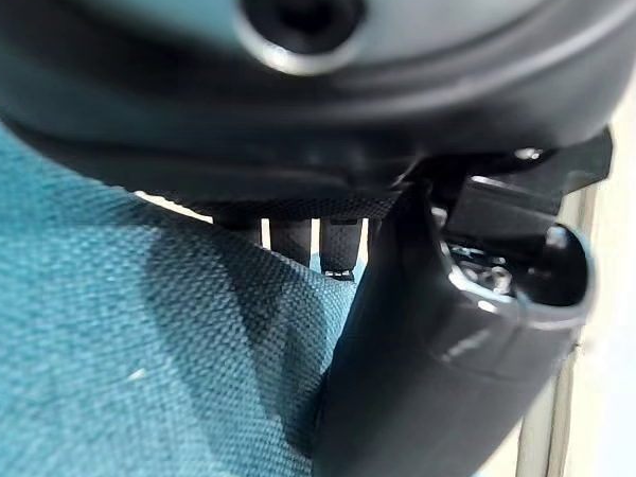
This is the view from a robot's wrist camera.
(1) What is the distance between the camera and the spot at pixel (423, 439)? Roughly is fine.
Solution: 3 inches
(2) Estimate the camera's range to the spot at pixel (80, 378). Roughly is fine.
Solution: 3 inches
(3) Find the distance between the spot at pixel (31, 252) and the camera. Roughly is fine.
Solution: 3 inches
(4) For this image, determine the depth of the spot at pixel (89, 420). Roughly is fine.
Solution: 3 inches
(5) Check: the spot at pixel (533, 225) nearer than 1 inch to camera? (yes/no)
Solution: No
